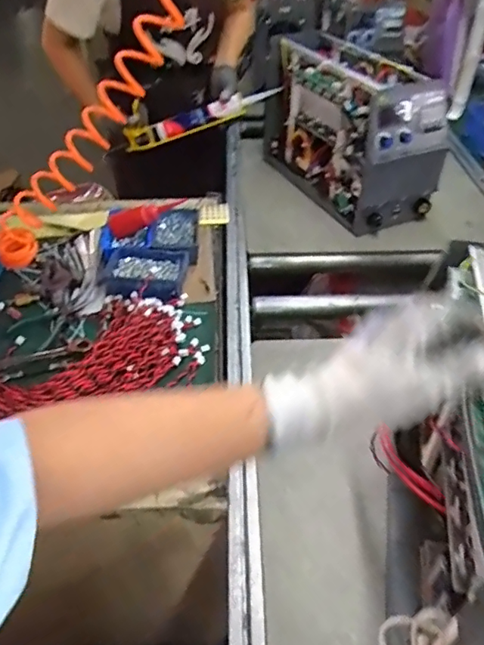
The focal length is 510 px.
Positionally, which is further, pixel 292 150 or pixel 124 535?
pixel 292 150

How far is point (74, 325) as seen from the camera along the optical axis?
918 millimetres

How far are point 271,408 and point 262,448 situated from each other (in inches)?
1.29

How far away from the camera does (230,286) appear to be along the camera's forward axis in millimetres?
1013

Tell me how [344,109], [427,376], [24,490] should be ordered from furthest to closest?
[344,109] → [427,376] → [24,490]

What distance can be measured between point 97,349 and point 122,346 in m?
0.039

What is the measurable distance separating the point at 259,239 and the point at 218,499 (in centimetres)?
70.4

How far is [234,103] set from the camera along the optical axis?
1.360 metres

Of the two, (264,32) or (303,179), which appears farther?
(264,32)

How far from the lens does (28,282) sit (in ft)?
3.340

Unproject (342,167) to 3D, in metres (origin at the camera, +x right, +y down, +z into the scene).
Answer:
(0.247, -0.383, 1.254)

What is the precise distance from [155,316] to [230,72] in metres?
0.914

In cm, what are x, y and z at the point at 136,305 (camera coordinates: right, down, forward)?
(-18.8, -3.0, 90.8)

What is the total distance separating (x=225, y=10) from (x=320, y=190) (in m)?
0.582

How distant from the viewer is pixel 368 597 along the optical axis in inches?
22.93

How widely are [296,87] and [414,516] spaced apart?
1.093 meters

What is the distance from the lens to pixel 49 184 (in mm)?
944

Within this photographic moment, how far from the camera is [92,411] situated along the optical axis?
1.045ft

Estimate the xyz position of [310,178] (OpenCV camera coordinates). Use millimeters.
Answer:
(185, -390, 1379)

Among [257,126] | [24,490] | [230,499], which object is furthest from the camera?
[257,126]

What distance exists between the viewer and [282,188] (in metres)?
1.438

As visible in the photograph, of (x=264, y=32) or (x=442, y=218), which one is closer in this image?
(x=442, y=218)

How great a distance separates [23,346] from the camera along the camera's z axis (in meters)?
0.888
